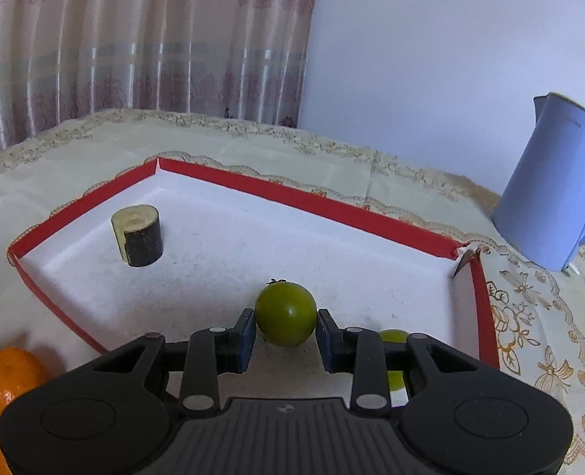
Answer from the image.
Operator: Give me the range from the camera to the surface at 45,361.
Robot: 0.12 m.
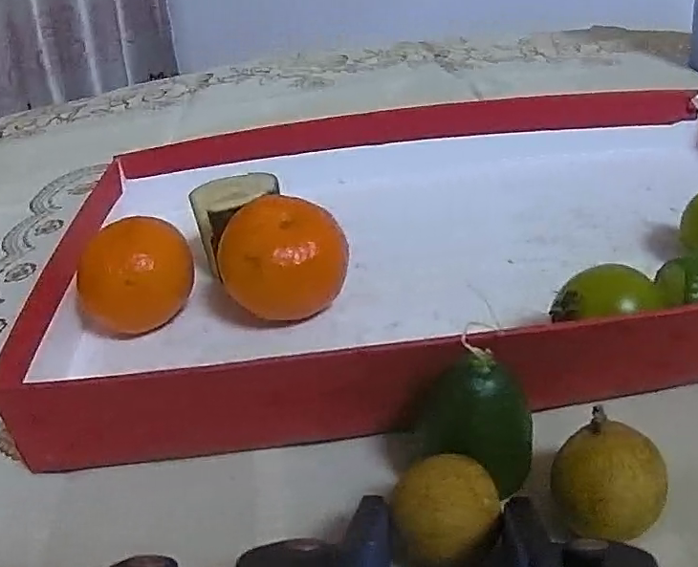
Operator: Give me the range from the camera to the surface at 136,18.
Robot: 1.27 m.
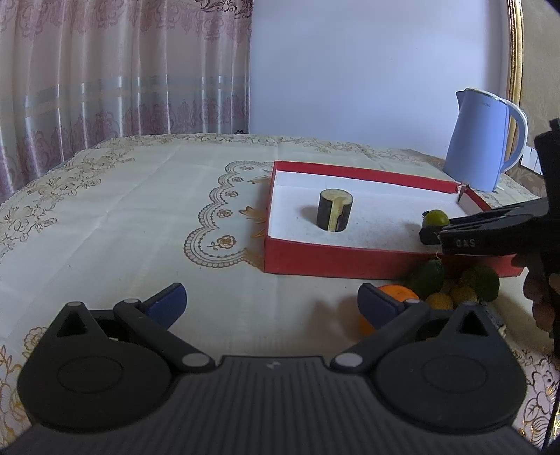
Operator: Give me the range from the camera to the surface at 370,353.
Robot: 0.06 m.
